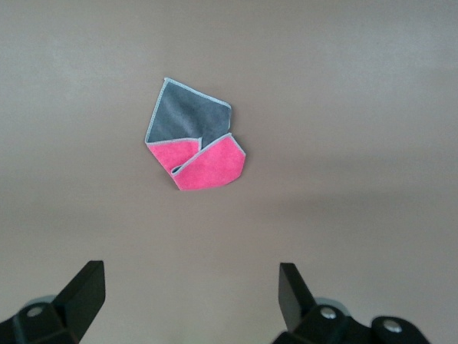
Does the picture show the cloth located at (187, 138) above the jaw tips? Yes.
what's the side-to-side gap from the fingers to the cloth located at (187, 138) Roughly 3.6 centimeters to the left.
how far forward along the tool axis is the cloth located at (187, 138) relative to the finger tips About 40.2 centimeters.
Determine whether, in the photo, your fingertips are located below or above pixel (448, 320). The fingertips appear above pixel (448, 320) in the photo.
